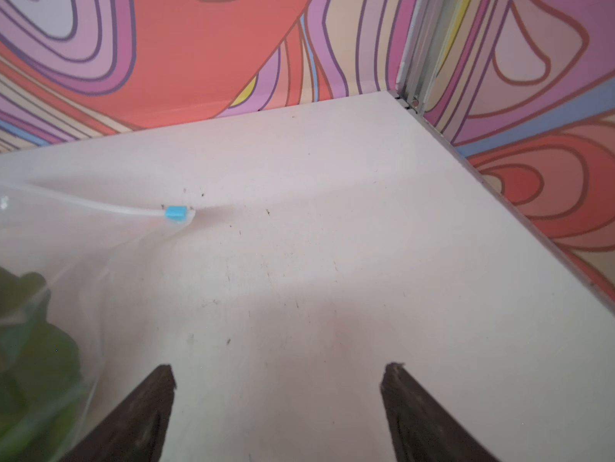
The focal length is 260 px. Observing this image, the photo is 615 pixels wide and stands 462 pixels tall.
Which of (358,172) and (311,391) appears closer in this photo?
(311,391)

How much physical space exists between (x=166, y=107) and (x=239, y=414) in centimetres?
37.3

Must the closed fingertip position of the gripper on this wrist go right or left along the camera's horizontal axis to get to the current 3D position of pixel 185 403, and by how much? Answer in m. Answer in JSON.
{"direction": "left", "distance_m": 0.059}

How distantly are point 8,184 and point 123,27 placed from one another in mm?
217

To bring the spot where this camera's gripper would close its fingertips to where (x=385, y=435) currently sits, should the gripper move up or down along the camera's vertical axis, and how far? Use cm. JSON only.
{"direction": "down", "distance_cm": 5.1}

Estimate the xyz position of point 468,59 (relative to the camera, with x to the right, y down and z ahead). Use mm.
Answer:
(192, -195, 339)

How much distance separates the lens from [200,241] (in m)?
0.215

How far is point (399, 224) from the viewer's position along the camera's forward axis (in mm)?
233

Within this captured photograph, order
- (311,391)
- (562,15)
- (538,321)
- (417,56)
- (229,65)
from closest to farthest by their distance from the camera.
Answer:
1. (311,391)
2. (538,321)
3. (562,15)
4. (229,65)
5. (417,56)

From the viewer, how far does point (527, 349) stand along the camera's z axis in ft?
0.570

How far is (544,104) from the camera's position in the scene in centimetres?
27.0

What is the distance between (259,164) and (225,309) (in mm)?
157

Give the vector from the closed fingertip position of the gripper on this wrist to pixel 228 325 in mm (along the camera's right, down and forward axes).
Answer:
(-43, 11, 80)

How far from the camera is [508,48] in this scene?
292 millimetres

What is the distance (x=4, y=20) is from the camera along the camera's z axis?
247mm

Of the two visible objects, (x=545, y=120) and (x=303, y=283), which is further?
(x=545, y=120)

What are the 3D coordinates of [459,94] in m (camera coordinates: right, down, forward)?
(0.194, -0.166, 0.360)

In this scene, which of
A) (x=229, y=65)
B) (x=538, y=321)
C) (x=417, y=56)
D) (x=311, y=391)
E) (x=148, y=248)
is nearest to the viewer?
(x=311, y=391)

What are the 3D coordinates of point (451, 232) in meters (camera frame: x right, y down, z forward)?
(0.116, 0.001, 0.229)

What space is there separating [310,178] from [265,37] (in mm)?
203

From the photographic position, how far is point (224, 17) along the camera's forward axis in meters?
0.304

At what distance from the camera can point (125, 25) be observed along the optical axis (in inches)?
11.05

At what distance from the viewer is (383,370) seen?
0.162 m

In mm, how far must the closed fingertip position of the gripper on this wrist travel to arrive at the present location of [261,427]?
71

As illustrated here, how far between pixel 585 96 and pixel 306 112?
25.8 centimetres

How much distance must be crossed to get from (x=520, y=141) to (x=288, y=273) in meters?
0.281

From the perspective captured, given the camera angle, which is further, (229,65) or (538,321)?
(229,65)
